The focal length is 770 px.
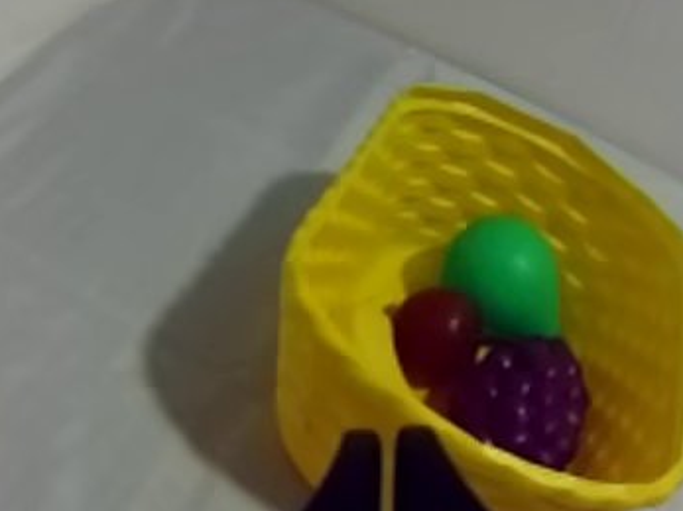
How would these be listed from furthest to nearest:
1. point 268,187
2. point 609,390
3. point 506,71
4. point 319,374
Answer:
point 506,71 → point 268,187 → point 609,390 → point 319,374

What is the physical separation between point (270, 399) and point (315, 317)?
0.358 ft

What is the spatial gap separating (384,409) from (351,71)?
367 mm

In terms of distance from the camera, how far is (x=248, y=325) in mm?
381

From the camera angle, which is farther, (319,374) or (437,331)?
(437,331)

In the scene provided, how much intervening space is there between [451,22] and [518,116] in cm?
23.7

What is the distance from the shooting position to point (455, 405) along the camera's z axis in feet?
1.153

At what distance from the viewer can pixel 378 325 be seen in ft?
1.289

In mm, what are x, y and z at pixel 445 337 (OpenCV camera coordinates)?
(51, 40, 370)

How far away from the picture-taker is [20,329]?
0.345 meters

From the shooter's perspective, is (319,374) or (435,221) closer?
(319,374)

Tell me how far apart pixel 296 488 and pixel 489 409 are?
94 millimetres

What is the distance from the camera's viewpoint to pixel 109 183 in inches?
16.97

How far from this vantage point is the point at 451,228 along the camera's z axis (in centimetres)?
44.1

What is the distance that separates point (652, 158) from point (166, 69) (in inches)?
15.44

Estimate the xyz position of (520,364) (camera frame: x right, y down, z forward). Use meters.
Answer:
(0.086, 0.053, 0.357)

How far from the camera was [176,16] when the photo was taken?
22.40 inches

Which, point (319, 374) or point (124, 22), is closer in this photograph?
point (319, 374)

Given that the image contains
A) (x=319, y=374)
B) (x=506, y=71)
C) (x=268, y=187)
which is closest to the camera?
(x=319, y=374)

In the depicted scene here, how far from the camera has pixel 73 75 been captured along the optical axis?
19.36 inches

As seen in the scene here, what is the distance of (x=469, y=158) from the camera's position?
0.418 m

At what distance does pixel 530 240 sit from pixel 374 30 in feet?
0.976

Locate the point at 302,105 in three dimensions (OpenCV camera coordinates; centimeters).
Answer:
(-2.8, -10.5, 52.4)
